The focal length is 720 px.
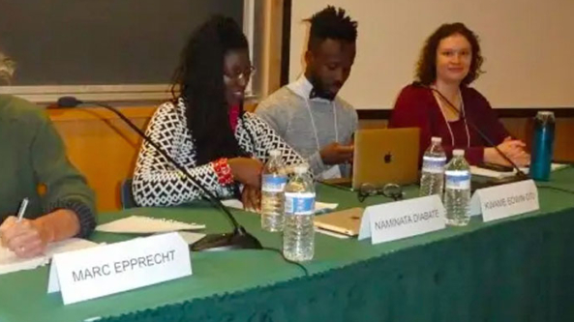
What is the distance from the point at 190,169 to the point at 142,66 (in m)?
1.37

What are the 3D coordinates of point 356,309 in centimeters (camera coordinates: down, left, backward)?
(30, -14, -144)

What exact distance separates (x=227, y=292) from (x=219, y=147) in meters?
0.94

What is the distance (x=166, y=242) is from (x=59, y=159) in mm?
572

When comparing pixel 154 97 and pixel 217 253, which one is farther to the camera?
pixel 154 97

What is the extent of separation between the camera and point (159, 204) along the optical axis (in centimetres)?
188

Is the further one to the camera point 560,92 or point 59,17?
point 560,92

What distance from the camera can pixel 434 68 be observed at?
2.84 m

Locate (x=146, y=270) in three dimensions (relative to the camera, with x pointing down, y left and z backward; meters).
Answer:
(0.19, 0.24, -1.23)

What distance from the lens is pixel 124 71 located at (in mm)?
3171

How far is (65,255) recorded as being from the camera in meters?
1.13

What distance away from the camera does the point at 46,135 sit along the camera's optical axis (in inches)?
67.5

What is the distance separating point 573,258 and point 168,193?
1.08 meters

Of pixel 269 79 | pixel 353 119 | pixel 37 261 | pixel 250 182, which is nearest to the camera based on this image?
pixel 37 261

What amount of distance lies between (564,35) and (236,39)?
2.79 metres

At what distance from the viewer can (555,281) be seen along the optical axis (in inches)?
75.5

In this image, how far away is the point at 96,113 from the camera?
307cm

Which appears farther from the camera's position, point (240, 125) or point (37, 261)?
point (240, 125)

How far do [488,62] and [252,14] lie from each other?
4.66 ft

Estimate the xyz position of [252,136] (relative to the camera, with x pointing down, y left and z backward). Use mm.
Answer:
(-76, 111, -2286)

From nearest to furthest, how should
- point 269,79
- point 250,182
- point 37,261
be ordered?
point 37,261, point 250,182, point 269,79

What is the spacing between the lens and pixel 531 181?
6.49 ft

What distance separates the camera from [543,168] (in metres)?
2.38
